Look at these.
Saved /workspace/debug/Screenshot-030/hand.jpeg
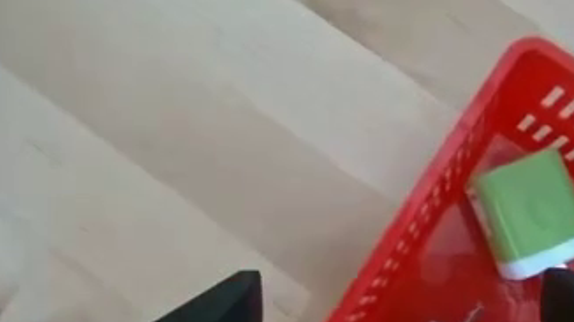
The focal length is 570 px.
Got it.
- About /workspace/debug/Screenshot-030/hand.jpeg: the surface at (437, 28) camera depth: 23 cm
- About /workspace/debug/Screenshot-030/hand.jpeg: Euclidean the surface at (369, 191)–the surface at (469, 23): 8 cm
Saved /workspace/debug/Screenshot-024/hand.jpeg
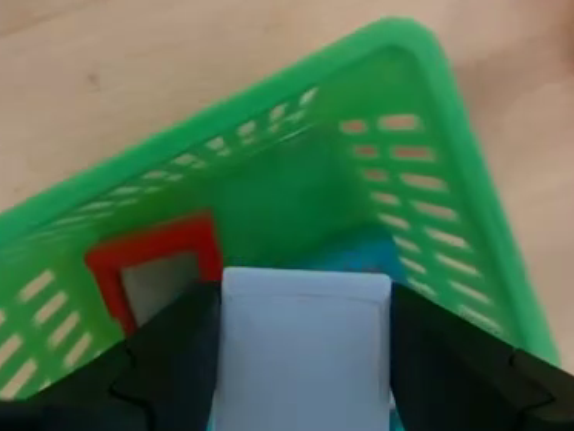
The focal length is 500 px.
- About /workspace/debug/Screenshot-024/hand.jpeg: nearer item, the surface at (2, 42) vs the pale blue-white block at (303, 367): the pale blue-white block at (303, 367)
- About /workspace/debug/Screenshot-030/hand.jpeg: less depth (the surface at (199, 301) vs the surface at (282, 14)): the surface at (199, 301)
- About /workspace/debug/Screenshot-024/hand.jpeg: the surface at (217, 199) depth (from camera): 14 cm
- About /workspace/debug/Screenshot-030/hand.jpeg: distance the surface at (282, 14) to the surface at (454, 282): 13 cm
